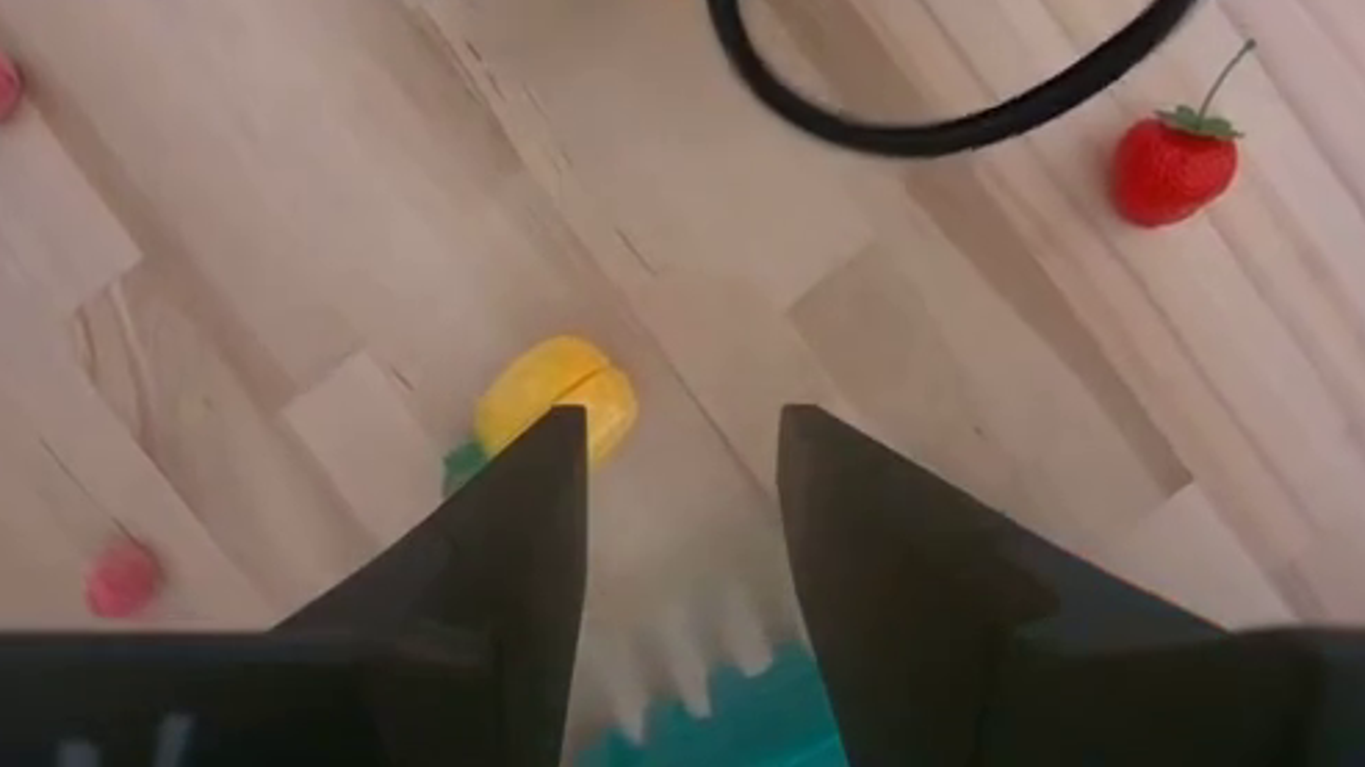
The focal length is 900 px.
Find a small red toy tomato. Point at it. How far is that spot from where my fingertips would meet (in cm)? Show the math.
Where the fingertips would meet: pixel (696, 432), depth ~ 10.9 cm
Small red toy tomato: pixel (1175, 164), depth ~ 31.9 cm
Forward = object depth - fingertip depth = 31.9 - 10.9 = 21.0 cm
Right of the fingertips ~ 19.2 cm
Down from the fingertips ~ -5.9 cm
Straight-line distance = sqrt(forward**2 + right**2 + down**2) = sqrt(21.0**2 + 19.2**2 + (-5.9)**2) = 29.1 cm
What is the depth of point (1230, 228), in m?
0.35
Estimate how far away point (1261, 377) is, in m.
0.35
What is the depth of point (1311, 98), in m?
0.35
